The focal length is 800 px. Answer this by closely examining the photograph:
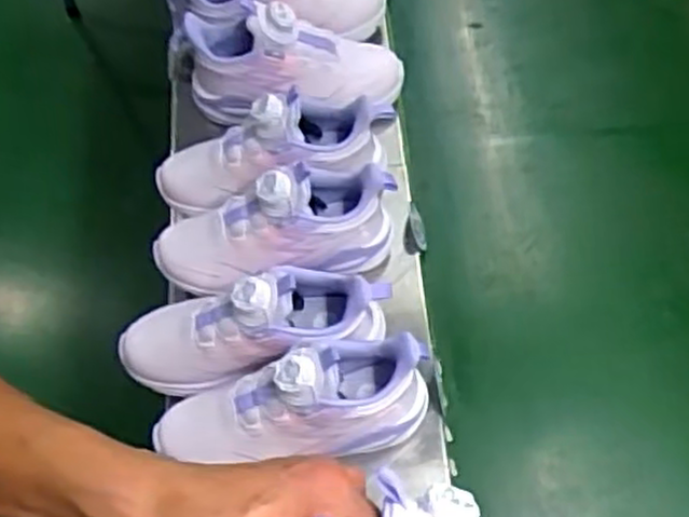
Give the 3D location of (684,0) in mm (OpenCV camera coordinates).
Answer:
(420, -319, 979)

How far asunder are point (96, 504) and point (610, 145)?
70.3 cm

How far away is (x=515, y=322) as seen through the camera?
0.79 m

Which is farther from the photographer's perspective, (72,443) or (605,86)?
(605,86)

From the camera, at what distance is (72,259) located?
8.306 ft

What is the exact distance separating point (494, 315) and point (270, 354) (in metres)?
0.25

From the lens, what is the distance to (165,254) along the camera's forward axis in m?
0.78

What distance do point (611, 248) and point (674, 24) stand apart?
326 mm

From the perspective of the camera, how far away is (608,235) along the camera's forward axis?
0.83 metres

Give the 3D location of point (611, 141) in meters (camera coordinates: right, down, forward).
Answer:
(0.299, -0.131, 0.882)

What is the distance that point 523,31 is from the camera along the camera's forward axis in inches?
38.39

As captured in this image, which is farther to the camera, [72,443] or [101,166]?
[101,166]

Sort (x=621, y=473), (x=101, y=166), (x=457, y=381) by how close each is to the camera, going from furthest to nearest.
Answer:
(x=101, y=166)
(x=457, y=381)
(x=621, y=473)

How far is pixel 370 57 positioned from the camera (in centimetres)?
88.7

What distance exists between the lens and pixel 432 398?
702 mm

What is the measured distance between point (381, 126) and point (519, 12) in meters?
0.28

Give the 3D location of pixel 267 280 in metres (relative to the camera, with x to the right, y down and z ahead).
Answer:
(-0.060, 0.018, 0.661)

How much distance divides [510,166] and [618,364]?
253mm

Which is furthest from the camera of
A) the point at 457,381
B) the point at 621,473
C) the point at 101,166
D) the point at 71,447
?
the point at 101,166

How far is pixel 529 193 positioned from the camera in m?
0.85

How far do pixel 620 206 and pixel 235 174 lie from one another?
402mm

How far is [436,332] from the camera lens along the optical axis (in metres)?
0.81

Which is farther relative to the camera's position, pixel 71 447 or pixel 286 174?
pixel 286 174
